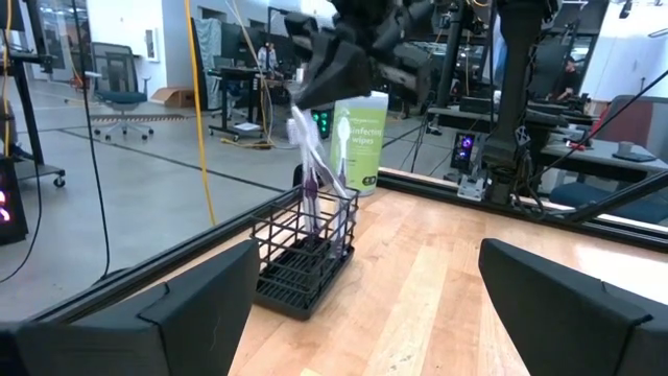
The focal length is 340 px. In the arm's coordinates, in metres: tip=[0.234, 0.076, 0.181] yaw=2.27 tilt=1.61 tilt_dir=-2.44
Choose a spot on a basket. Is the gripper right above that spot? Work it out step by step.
Basket: at (305, 256)
Where the gripper would land: below the picture
Gap right in the picture: about -0.038 m
Gap up in the picture: about 0.298 m
Picture right, in the arm's axes = (cos(yaw), sin(yaw)) = (cos(2.27), sin(2.27)) = (-0.644, 0.765)
Picture up, in the arm's axes = (-sin(yaw), cos(yaw)) = (-0.765, -0.644)
Move = gap right * picture right + gap up * picture up = -0.038 * (-0.644, 0.765) + 0.298 * (-0.765, -0.644) = (-0.203, -0.221) m
New position = tip + move = (0.234, 0.076) + (-0.203, -0.221) = (0.031, -0.145) m
Distance to move = sqrt((-0.203)^2 + (-0.221)^2) = 0.300 m
Lined up (within 0.02 m)? 0.300 >= 0.02, so no
